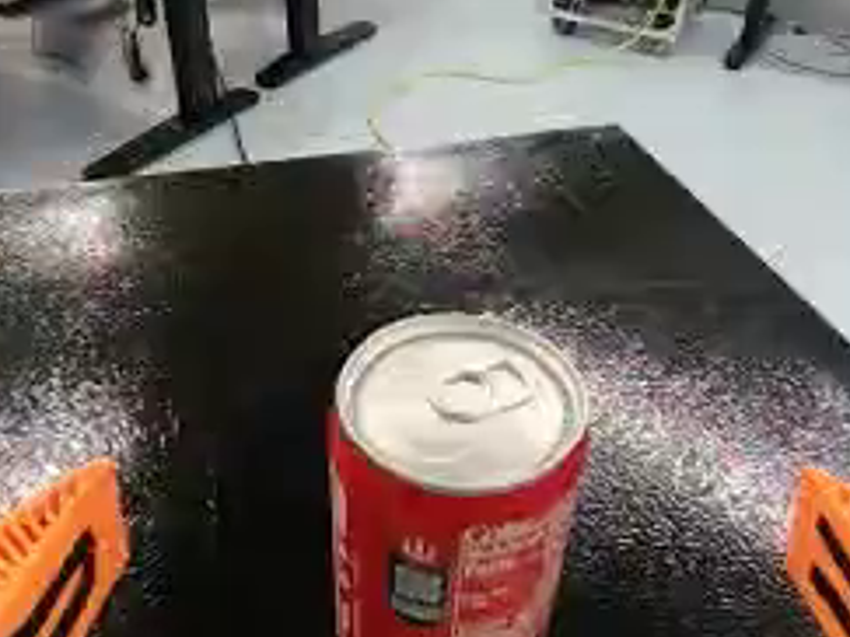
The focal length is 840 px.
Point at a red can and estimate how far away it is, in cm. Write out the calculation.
Position in the image: (459, 411)
Edge pixels: (334, 526), (568, 526)
Apparent size = 568 - 334 = 234 px
Real size ≈ 5.1 cm
Distance from the camera = focal length × real size / apparent size = 840 × 5.1 / 234 = 18.3 cm
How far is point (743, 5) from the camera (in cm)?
312.9
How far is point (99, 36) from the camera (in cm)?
269.7
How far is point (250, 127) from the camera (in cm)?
224.7
